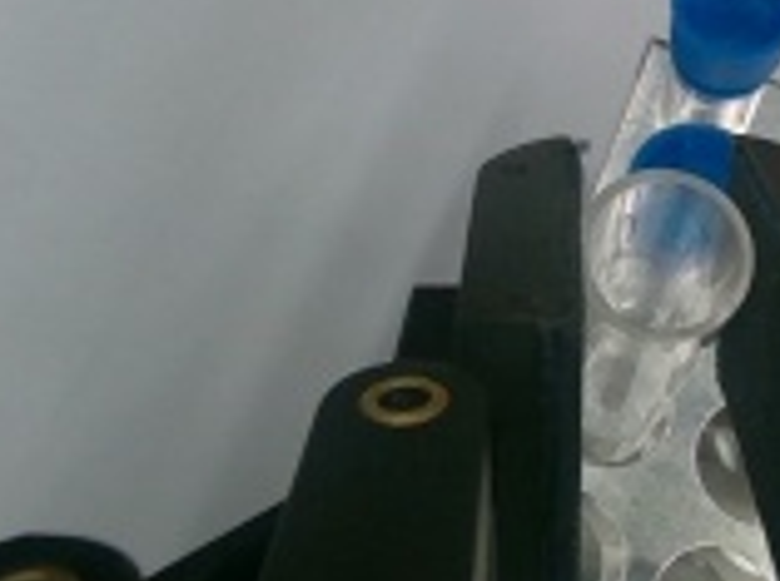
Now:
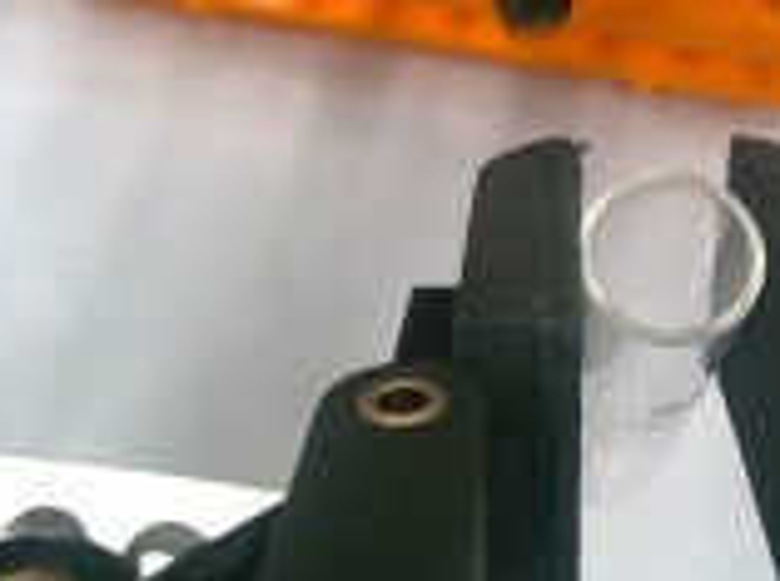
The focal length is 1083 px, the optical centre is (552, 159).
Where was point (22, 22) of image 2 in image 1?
out of view
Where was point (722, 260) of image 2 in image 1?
moved
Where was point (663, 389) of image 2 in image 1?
moved
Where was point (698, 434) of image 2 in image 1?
out of view
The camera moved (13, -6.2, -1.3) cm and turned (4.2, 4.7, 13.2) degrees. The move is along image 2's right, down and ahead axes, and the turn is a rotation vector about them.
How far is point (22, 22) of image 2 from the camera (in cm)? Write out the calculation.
Same point in image 1: out of view, so can't triangulate
Depth by eye ≈ 33.6 cm
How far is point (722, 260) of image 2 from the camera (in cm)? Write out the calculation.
Same point in image 1: it moved, so can't triangulate
Depth by eye ≈ 10.0 cm
